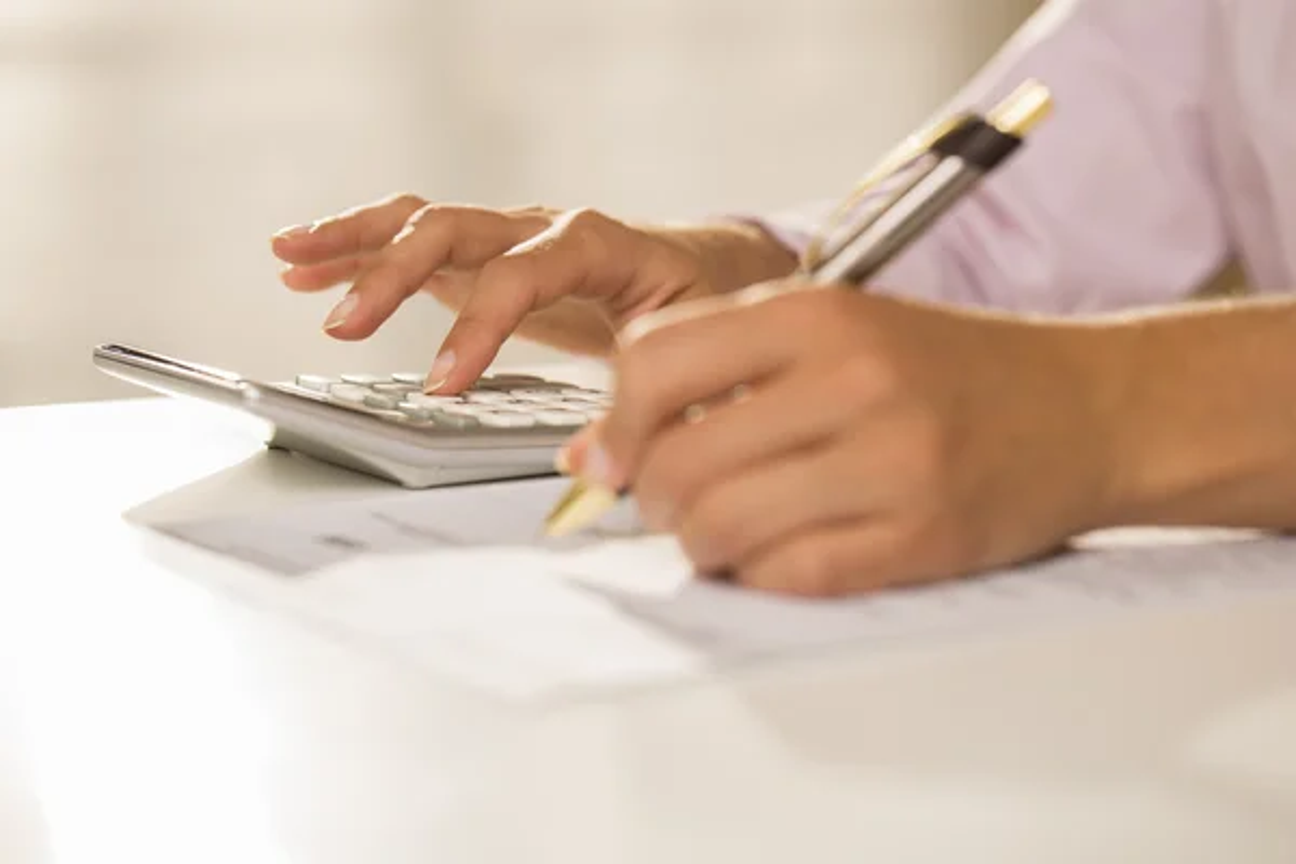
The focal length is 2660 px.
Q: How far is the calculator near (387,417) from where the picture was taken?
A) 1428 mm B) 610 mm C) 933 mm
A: B)
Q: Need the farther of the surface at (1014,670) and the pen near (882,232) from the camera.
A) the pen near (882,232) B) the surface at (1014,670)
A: A)
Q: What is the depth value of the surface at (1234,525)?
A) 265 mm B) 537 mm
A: B)
